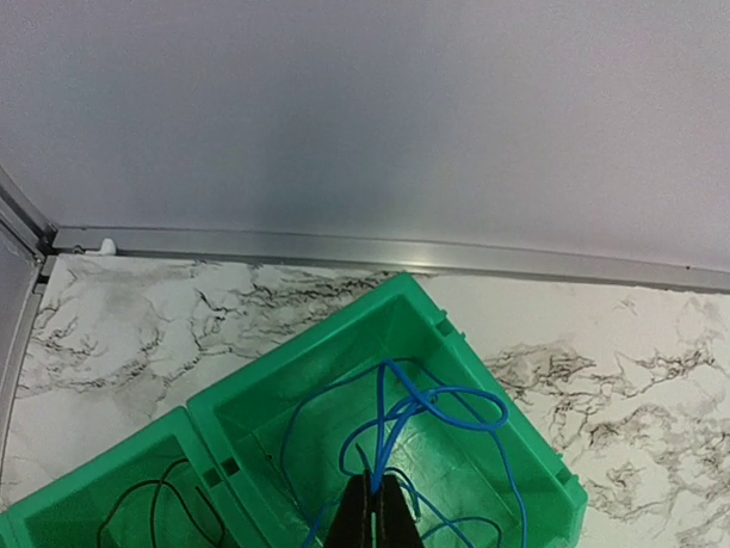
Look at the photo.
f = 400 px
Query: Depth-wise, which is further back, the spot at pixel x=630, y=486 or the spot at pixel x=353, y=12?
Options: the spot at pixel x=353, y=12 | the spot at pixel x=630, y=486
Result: the spot at pixel x=630, y=486
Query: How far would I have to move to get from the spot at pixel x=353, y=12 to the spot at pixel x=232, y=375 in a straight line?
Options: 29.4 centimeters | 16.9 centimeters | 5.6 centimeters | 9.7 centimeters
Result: 16.9 centimeters
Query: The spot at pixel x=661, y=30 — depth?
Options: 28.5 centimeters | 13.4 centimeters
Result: 13.4 centimeters
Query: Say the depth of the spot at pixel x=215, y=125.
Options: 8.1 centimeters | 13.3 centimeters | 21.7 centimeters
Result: 21.7 centimeters
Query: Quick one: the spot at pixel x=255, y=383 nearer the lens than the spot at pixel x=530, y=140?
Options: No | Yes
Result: Yes
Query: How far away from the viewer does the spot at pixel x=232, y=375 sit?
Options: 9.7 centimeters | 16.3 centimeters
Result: 16.3 centimeters
